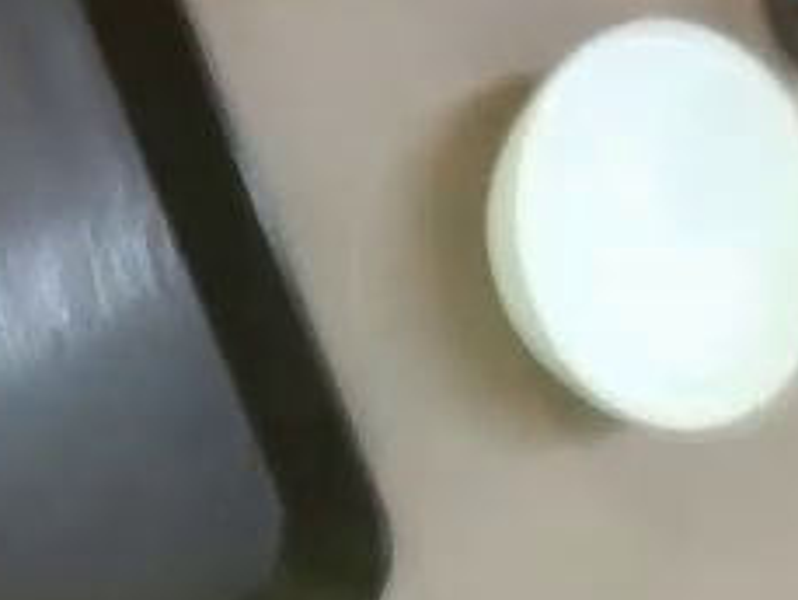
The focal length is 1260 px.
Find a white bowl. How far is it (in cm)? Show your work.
Location: (656, 228)
Edges: (662, 22), (662, 427)
Size in pixels = 427 - 22 = 405 px
Actual size ≈ 12.0 cm
Distance = focal length · actual size / size in pixels = 1260 · 12.0 / 405 = 37.3 cm
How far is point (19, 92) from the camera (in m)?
0.319
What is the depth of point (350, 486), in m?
0.333
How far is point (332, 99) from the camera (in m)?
0.358
